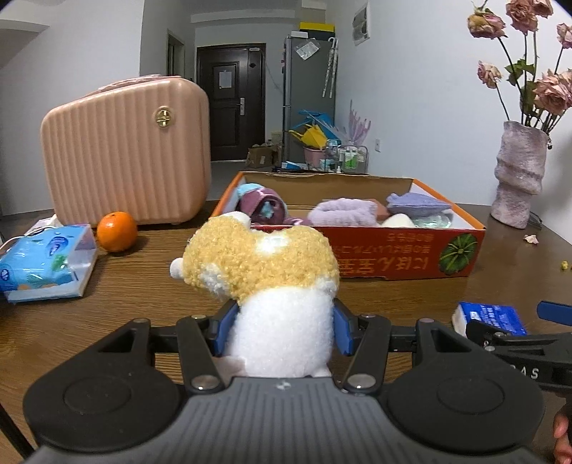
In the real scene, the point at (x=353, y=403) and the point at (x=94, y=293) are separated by three hundred fourteen millimetres, point to point.
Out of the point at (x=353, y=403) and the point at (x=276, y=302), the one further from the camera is the point at (x=276, y=302).
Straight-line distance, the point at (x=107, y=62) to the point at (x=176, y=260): two thousand eight hundred ninety millimetres.
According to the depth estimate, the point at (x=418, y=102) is one thousand one hundred fifty millimetres from the camera.
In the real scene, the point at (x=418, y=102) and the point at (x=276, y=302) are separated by one thousand four hundred fifty-four millimetres, point to point.
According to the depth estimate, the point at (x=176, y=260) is one hundred sixty-six millimetres from the camera.
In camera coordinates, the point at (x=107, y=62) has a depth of one thousand seven hundred fifty-one millimetres.
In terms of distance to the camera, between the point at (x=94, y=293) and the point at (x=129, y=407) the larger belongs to the point at (x=94, y=293).
